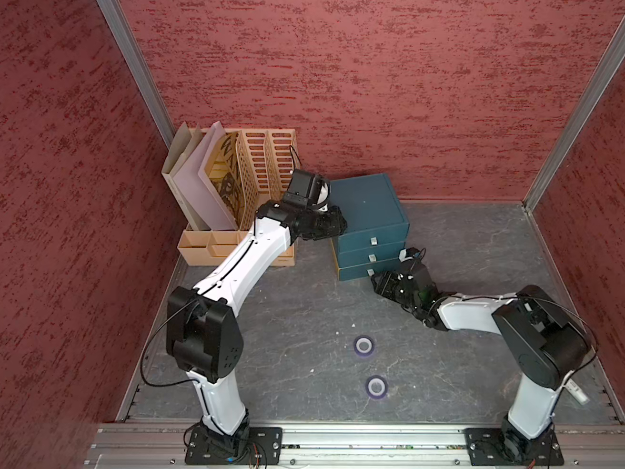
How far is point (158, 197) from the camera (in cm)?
100.8
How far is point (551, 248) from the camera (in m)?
1.154
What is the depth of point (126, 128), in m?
0.861
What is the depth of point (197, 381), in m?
0.536
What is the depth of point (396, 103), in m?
0.975
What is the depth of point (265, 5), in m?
0.790
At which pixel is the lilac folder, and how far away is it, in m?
(186, 176), 0.901 m
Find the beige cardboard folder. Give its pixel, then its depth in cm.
(185, 141), 97.5 cm
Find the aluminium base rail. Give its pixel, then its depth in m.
(314, 448), 0.769 m
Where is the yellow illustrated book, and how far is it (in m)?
(220, 171), 0.987 m
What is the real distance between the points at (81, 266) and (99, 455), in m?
0.410
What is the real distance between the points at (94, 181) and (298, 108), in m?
0.533
